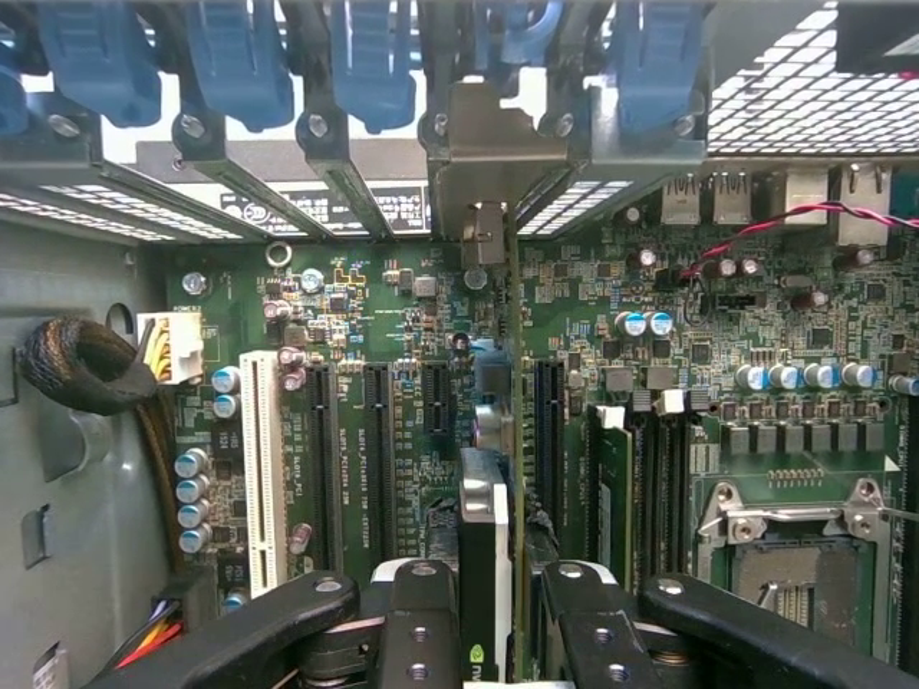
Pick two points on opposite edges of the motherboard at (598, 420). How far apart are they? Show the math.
Physical span ≈ 27.2 cm
Opposite edges: (180, 388), (904, 444)
Span in the image = √((904 - 180)² + (444 - 388)²) = 726 px
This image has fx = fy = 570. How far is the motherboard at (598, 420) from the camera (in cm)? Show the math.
Depth = focal length · physical span / span in the image = 570 · 27.2 / 726 = 21.4 cm
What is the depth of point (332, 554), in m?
0.207
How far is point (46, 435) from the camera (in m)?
0.149
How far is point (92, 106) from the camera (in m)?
0.084
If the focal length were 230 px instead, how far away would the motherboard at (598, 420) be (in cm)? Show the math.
Depth = focal length · physical span / span in the image = 230 · 27.2 / 726 = 8.6 cm
